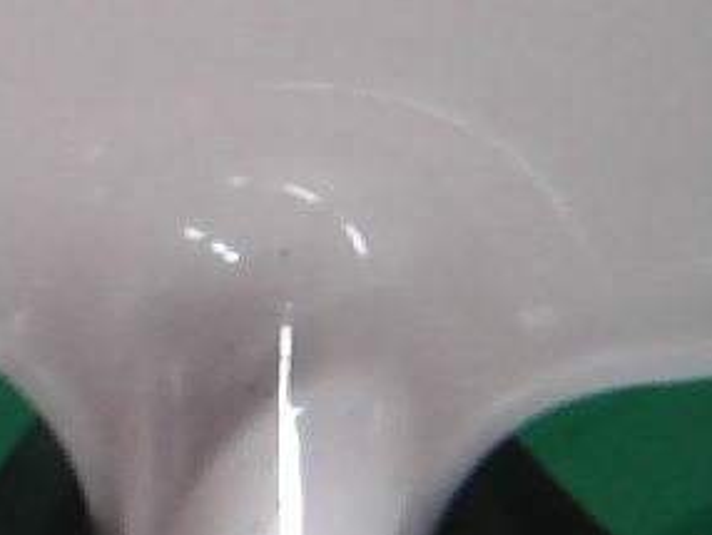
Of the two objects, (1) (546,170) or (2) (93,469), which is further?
(1) (546,170)

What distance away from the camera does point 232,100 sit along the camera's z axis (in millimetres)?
129

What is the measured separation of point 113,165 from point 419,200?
3.2 cm

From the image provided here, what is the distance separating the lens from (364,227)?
122 mm

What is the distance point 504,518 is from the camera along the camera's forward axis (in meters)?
0.09

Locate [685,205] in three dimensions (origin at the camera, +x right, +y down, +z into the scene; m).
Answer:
(0.032, -0.006, 0.122)

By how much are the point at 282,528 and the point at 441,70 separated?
0.180 feet

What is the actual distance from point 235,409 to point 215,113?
3.2 cm

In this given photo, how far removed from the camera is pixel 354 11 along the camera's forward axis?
13.7cm

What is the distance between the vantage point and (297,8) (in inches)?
5.35

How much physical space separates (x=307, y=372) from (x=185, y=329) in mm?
13

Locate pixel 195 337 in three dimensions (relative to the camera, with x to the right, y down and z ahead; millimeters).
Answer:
(-14, 6, 110)

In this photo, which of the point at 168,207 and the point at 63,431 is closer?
the point at 63,431

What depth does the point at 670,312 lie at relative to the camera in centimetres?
13.8

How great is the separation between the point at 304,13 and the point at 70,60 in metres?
0.03

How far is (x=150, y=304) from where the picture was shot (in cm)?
11.6

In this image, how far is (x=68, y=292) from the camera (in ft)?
0.40

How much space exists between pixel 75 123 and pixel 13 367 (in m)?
0.03

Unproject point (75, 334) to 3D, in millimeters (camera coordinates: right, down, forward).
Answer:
(-27, 6, 117)

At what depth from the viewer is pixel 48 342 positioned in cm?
11.8

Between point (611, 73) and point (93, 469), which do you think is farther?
point (611, 73)
